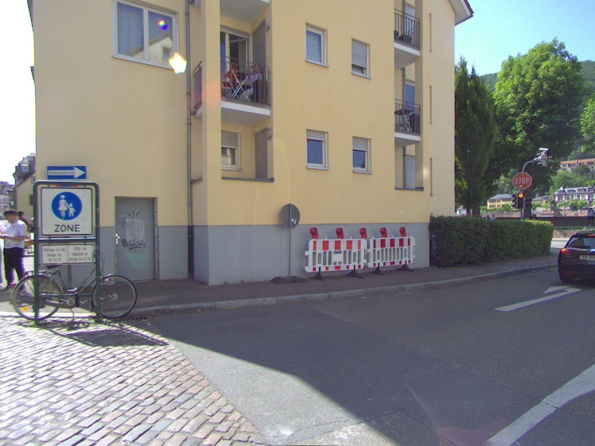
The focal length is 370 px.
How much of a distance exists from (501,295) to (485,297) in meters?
0.54

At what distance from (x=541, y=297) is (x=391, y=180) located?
5.38 meters

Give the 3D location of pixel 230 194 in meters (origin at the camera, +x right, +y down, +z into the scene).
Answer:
(-1.60, -0.65, 8.82)

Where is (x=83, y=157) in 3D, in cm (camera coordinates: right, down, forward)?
(-478, -141, 829)

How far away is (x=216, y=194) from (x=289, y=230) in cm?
218

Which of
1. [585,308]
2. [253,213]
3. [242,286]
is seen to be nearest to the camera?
[585,308]

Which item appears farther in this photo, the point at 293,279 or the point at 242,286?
the point at 293,279

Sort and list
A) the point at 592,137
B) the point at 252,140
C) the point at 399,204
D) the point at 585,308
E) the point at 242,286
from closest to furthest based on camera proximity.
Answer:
the point at 585,308, the point at 242,286, the point at 252,140, the point at 399,204, the point at 592,137

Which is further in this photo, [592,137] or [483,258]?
[592,137]

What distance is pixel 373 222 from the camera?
37.1ft

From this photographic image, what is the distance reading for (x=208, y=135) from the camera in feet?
28.0

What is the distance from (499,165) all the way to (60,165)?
42618 millimetres

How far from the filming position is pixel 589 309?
6515 mm

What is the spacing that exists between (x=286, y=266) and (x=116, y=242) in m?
4.20

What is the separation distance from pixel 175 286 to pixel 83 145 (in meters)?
3.65

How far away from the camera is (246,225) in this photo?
9052 millimetres

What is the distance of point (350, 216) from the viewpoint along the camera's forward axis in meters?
10.8

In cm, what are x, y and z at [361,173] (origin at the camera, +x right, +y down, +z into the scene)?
(192, -144, 1099)

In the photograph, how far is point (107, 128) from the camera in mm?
8601

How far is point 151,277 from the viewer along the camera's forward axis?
9.30 meters

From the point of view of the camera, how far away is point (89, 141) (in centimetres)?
841

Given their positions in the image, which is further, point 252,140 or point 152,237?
point 252,140

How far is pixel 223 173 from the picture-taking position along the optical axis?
10.1 metres
